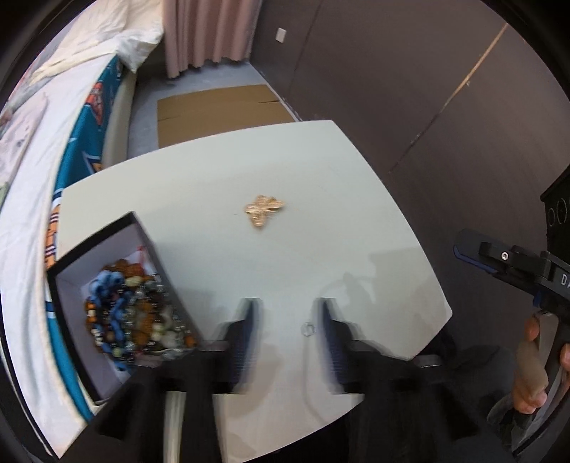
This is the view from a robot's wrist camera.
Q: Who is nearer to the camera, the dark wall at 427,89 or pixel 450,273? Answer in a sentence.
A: The nearer one is the dark wall at 427,89.
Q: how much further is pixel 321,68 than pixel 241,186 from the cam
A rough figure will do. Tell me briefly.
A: 477 millimeters more distance.
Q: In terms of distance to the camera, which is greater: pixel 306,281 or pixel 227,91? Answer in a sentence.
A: Pixel 227,91 is further.
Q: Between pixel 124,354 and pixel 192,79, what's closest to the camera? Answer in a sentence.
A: Pixel 124,354 is closest.
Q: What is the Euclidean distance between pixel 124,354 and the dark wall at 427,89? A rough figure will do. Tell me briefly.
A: About 794 millimeters, straight-line.
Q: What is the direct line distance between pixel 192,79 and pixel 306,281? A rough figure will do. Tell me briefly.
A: Roughly 1511 millimeters.
